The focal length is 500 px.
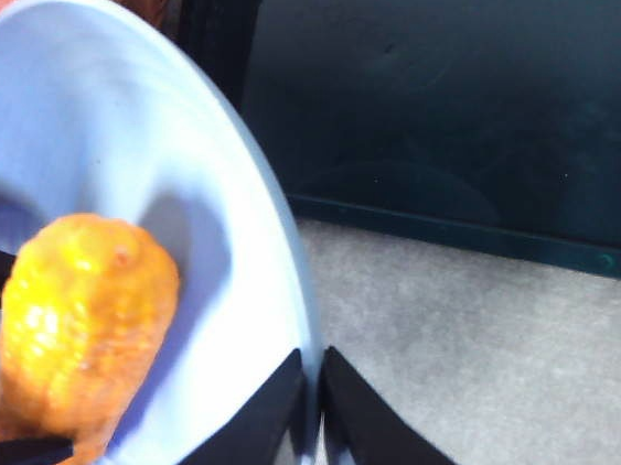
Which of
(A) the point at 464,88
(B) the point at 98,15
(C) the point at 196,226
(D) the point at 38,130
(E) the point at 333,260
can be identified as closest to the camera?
(B) the point at 98,15

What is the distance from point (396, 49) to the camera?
0.746 ft

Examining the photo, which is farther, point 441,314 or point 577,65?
point 441,314

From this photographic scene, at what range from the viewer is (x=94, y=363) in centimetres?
14.9

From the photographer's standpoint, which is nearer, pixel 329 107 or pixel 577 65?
pixel 577 65

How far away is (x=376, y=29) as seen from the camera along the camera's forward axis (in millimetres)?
233

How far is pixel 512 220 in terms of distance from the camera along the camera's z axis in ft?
0.646

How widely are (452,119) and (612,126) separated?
59 mm

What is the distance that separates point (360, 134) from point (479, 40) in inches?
2.49

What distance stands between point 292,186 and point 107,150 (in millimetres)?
103

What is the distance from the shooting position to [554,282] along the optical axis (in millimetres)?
191

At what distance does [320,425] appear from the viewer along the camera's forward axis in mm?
112

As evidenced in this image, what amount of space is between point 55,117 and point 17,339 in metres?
0.075

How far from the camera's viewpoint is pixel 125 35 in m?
0.132

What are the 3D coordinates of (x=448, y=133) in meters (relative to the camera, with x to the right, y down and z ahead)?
(0.059, -0.042, 0.213)

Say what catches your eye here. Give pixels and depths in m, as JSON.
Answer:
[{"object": "corn", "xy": [78, 333], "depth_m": 0.142}]

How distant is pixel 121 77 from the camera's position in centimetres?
14.9

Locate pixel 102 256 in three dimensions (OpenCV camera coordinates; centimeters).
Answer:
(-6.0, 0.7, 14.4)
